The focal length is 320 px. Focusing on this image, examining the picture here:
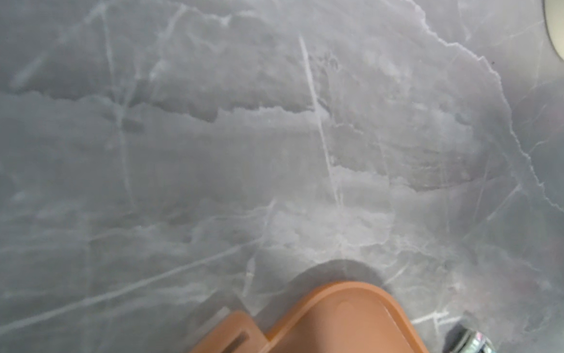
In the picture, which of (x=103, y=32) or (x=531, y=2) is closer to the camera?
(x=103, y=32)

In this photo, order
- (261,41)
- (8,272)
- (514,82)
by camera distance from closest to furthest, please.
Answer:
(8,272) < (261,41) < (514,82)

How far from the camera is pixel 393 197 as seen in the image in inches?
4.48

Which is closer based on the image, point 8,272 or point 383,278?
point 8,272

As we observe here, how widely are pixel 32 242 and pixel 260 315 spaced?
58 millimetres

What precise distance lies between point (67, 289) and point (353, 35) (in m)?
0.10

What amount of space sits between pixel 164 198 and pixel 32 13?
0.146ft

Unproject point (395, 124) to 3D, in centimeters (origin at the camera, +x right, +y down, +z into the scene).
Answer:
(4.0, -1.6, 11.5)

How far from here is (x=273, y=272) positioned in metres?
0.10

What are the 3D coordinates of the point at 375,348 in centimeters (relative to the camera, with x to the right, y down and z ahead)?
(3.3, 5.7, 10.6)

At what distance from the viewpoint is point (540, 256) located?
151mm

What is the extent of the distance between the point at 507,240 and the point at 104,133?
16.2cm

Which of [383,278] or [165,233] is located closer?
[165,233]

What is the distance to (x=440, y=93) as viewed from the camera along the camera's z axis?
0.409 ft

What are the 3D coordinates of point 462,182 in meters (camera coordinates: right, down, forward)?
(0.074, 0.003, 0.128)

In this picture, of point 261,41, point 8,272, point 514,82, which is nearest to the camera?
point 8,272

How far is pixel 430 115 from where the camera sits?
0.401 ft

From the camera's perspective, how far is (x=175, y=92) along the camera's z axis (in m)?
0.09

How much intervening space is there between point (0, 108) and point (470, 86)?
0.15m

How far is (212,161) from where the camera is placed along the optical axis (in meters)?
0.09

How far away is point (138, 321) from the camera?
8.1 centimetres

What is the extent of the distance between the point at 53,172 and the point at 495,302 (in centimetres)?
17.0

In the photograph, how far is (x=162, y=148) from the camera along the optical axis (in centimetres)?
8.6
